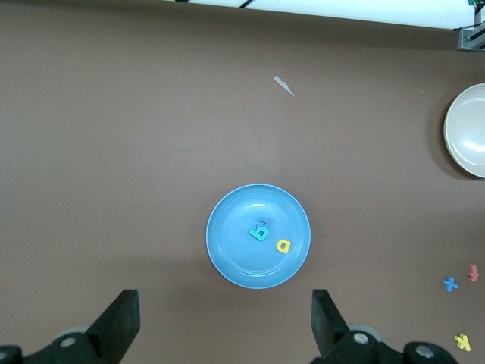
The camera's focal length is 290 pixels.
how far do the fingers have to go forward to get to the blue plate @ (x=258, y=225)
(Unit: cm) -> 40.3
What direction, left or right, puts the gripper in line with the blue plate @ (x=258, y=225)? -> right
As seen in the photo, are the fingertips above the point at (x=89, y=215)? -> no
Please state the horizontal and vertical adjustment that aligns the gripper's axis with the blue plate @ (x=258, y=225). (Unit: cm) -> right 3.7; down 5.1
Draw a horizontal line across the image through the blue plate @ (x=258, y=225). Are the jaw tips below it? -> yes
